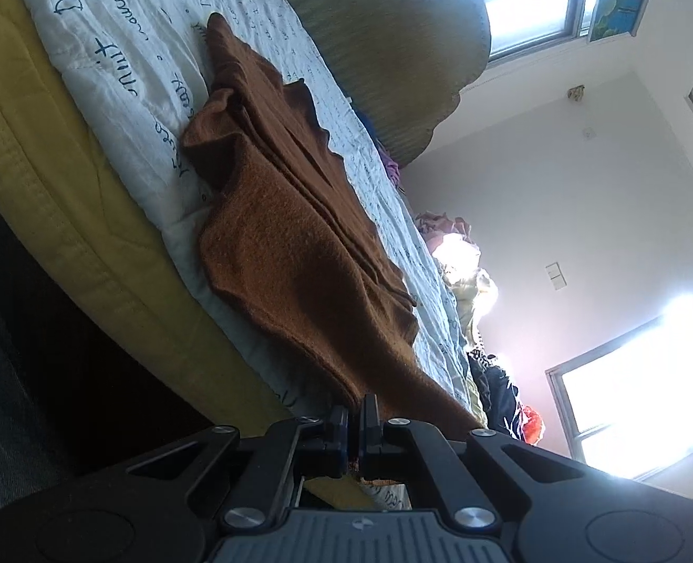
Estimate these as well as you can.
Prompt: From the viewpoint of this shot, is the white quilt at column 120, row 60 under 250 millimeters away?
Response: yes

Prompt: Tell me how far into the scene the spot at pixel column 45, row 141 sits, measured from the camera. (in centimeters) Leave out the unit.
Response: 13.5

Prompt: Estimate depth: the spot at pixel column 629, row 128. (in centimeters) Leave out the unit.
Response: 219.4

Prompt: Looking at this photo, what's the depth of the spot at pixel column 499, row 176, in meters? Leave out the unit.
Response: 2.556

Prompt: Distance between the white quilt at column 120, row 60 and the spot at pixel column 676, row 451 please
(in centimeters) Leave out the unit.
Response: 341.1

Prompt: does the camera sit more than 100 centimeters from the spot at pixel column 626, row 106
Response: yes

